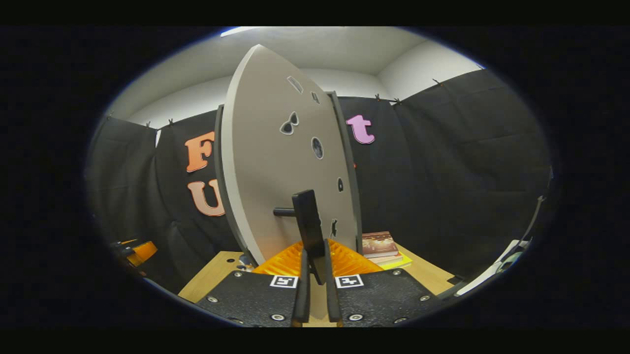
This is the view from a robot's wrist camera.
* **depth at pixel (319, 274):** 12.5cm
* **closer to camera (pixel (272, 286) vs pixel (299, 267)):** Pixel (272, 286)
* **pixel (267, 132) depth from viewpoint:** 13.0cm
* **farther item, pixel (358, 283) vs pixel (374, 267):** Pixel (374, 267)
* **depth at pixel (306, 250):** 11.8cm
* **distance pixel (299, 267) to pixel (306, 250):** 2.7cm
